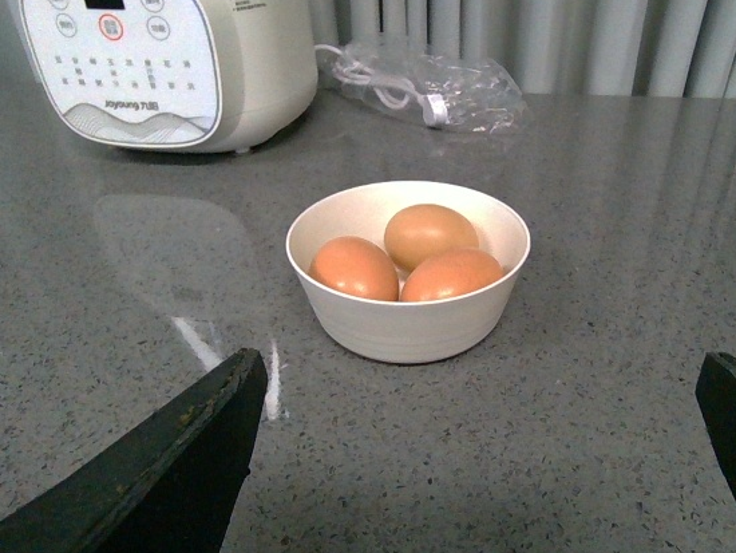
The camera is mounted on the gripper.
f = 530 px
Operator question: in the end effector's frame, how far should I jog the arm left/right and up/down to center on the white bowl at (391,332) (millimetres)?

24 mm to the left, then 76 mm down

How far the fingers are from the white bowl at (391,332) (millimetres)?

130 mm

